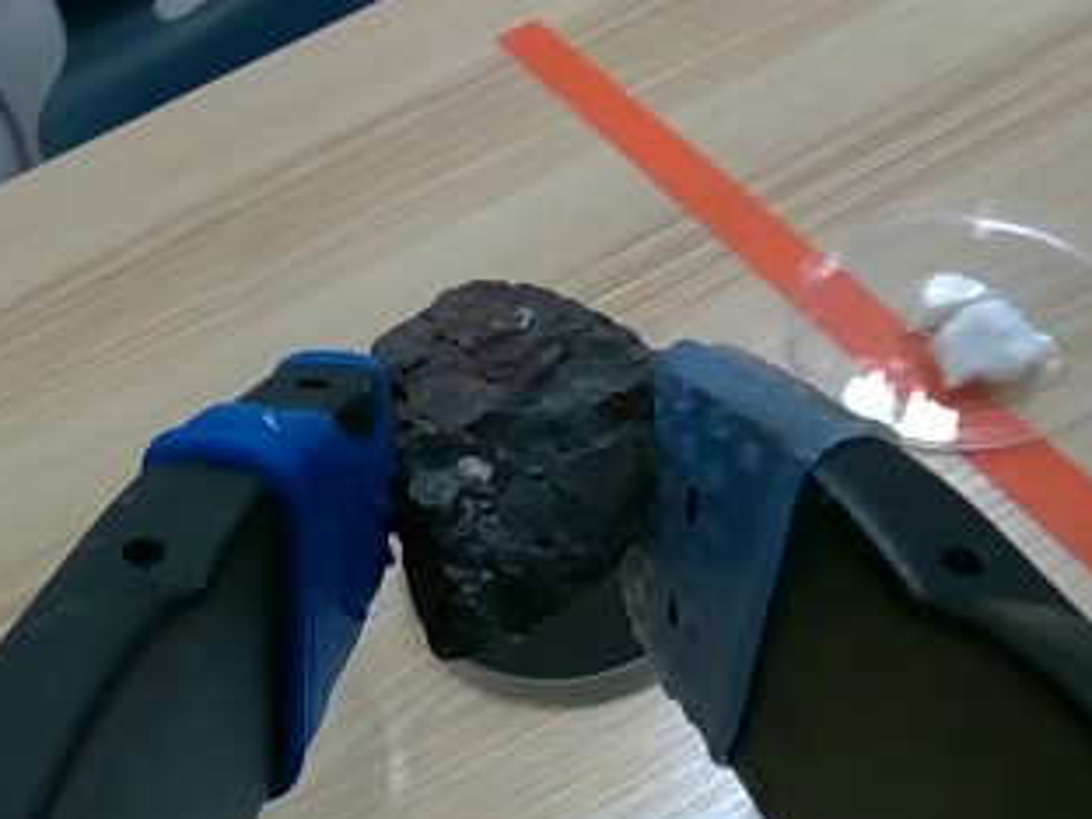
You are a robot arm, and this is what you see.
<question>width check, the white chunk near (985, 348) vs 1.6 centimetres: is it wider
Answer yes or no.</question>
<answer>Yes.</answer>
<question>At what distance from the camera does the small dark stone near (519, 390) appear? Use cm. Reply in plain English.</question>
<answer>In camera coordinates, the small dark stone near (519, 390) has a depth of 14.4 centimetres.</answer>
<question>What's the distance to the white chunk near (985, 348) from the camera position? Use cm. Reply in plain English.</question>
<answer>The range from the camera to the white chunk near (985, 348) is 36.4 centimetres.</answer>
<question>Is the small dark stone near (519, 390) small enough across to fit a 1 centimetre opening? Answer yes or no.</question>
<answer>No.</answer>
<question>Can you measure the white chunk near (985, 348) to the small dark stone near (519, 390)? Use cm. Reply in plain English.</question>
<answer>Between the white chunk near (985, 348) and the small dark stone near (519, 390), the distance is 26.4 centimetres.</answer>
